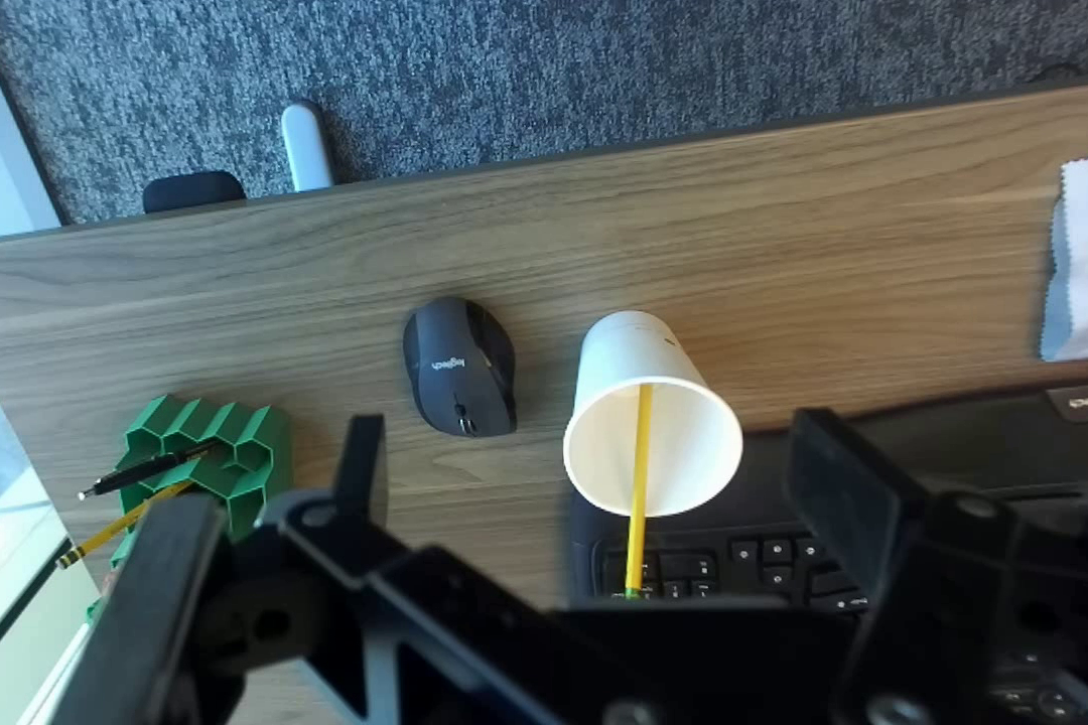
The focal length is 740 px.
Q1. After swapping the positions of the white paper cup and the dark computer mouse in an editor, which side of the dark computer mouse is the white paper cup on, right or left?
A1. left

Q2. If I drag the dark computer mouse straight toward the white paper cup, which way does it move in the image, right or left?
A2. right

